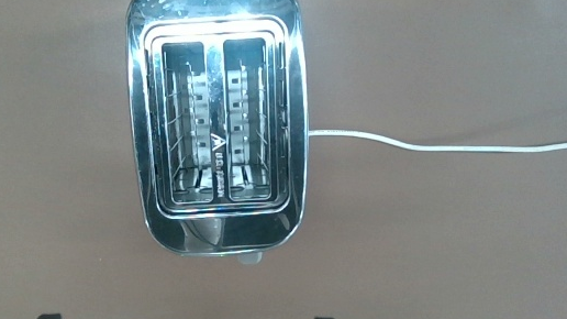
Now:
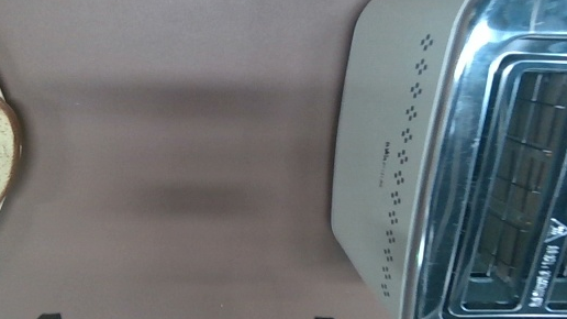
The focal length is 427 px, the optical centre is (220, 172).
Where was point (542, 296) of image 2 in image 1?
[223, 189]
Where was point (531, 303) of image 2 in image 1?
[218, 194]
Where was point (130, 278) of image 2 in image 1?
[27, 241]
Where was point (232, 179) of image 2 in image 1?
[90, 158]
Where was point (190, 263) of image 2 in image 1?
[70, 225]
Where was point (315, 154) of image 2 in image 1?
hidden
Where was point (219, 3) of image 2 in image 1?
[61, 34]
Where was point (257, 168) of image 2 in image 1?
[107, 148]
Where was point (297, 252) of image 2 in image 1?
hidden
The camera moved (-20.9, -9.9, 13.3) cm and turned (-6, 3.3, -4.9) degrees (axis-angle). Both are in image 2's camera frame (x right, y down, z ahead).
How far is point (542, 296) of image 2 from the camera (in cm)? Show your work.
Match in image 1: (223, 189)
Lens distortion: small
With the camera's turn undone = (223, 189) rotated by (6, -3.3, 4.9) degrees = (199, 143)
Shift in x = 199 - 542 = -343 px
Pixels from centre = 199 - 220 = -21 px
Depth = (focal length · move right - pixels from centre · move ahead) / shift = (427 · (-20.9) - (-21) · 13.3) / (-343) = (-8924.3 - (-279.3)) / (-343) = -8645 / (-343) = 25.2 cm
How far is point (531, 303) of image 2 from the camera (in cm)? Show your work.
Match in image 1: (218, 194)
Lens distortion: small
With the camera's turn undone = (218, 194) rotated by (6, -3.3, 4.9) degrees = (193, 148)
Shift in x = 193 - 531 = -338 px
Pixels from centre = 193 - 220 = -27 px
Depth = (focal length · move right - pixels from centre · move ahead) / shift = (427 · (-20.9) - (-27) · 13.3) / (-338) = (-8924.3 - (-359.1)) / (-338) = -8565.2 / (-338) = 25.3 cm
